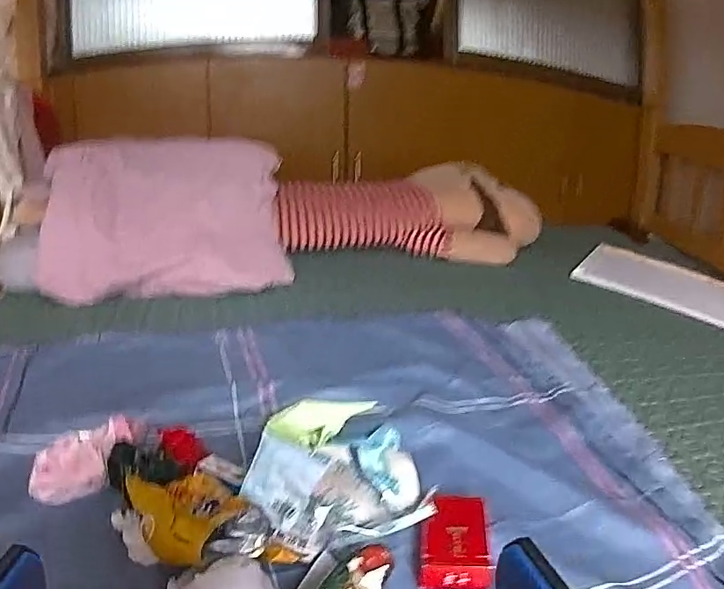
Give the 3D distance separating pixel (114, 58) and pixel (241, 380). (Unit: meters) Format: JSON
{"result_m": 1.18}
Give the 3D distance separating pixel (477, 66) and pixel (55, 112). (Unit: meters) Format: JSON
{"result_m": 1.24}
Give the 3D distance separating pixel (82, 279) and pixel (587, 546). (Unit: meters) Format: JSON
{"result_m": 0.89}
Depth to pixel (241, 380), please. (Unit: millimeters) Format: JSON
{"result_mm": 666}
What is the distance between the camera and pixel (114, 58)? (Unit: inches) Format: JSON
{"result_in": 53}
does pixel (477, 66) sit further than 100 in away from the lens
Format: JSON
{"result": false}
